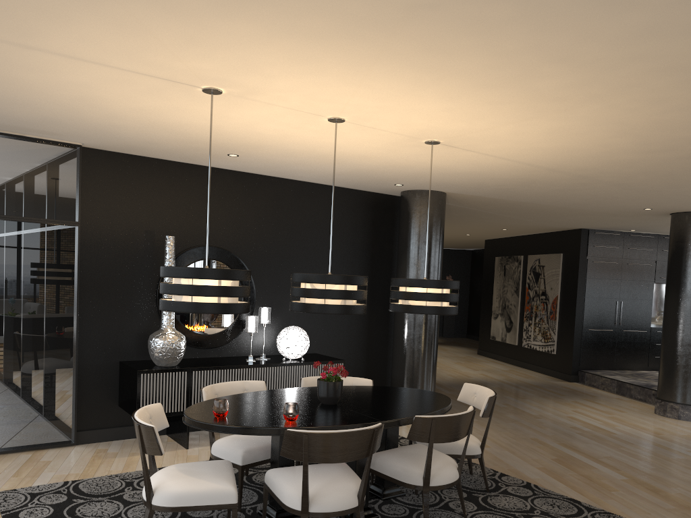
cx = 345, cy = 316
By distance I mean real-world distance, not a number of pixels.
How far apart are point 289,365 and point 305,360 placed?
27 centimetres

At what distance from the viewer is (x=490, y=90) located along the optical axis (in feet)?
10.9

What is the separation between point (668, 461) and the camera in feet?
19.3

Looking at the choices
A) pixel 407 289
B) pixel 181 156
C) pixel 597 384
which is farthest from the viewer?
pixel 597 384

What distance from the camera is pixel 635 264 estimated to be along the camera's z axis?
1074cm

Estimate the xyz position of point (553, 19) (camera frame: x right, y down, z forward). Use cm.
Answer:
(84, -120, 240)

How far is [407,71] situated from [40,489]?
3814 millimetres

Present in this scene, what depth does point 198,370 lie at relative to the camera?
555 centimetres

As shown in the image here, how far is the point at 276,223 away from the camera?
21.6ft

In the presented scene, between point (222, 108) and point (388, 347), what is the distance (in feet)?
14.2

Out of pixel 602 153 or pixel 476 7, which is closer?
pixel 476 7

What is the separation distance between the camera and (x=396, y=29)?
257 cm

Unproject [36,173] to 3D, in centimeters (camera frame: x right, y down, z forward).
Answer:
(-268, -124, 517)

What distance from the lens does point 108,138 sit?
500cm

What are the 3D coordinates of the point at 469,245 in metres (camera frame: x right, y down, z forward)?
(3.39, -1.94, 16.30)

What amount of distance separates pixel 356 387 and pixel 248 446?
1086 millimetres

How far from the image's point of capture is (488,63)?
9.58 feet

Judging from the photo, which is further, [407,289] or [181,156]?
[181,156]

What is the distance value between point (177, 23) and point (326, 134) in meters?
1.99

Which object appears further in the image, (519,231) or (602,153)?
(519,231)

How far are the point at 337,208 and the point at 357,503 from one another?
13.9 feet

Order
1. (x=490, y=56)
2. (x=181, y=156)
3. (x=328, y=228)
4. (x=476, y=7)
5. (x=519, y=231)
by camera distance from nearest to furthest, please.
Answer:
(x=476, y=7), (x=490, y=56), (x=181, y=156), (x=328, y=228), (x=519, y=231)

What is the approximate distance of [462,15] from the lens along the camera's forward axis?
2.41m
